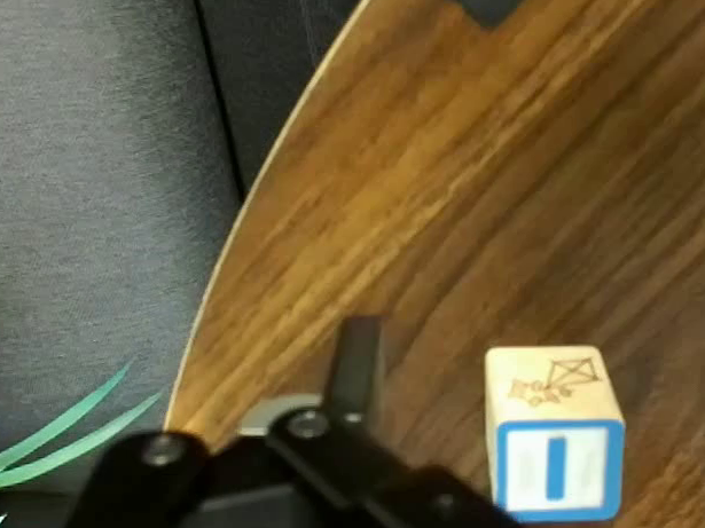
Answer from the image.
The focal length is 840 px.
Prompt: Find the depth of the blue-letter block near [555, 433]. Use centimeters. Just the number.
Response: 18.3

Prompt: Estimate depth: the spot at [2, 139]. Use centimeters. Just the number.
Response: 85.8

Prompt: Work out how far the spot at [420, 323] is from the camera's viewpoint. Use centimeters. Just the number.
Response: 20.8

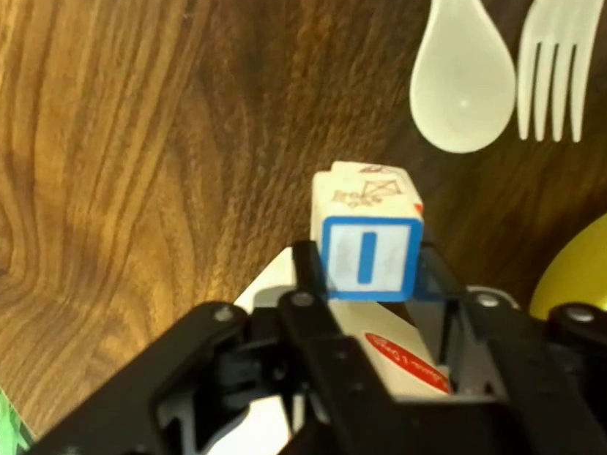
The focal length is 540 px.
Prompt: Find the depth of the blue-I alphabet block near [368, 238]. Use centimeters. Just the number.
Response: 15.4

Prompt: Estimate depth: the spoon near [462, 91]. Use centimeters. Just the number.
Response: 19.8

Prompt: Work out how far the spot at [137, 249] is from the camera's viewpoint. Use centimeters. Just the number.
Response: 23.4

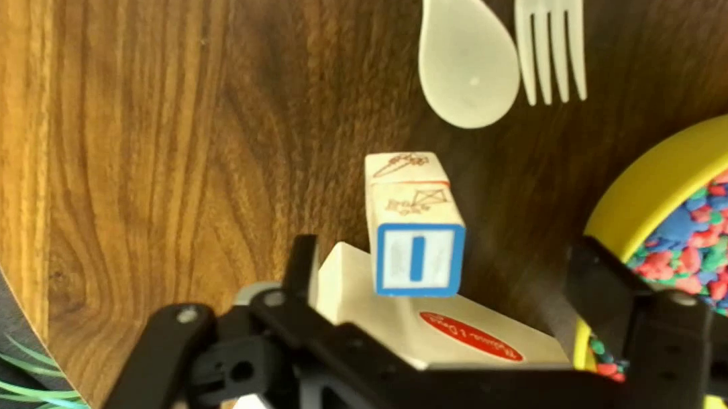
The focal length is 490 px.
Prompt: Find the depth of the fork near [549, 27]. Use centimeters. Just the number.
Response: 18.8

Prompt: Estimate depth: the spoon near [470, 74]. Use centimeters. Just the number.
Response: 19.0

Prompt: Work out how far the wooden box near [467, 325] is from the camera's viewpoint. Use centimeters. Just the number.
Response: 22.1

